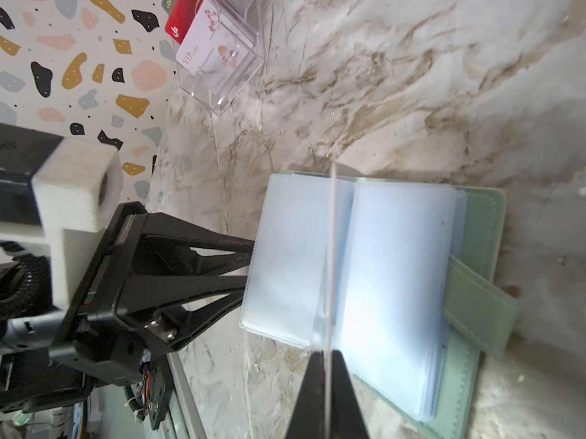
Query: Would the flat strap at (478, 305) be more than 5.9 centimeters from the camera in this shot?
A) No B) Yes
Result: B
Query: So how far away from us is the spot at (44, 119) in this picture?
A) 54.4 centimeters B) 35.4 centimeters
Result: A
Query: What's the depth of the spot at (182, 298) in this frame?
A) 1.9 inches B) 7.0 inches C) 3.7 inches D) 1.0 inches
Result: B
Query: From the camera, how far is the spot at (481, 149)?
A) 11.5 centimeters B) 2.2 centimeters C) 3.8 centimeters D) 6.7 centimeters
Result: A
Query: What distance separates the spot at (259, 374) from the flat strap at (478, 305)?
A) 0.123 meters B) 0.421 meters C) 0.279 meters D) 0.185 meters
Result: D
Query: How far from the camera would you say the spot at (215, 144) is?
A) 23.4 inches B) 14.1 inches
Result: B
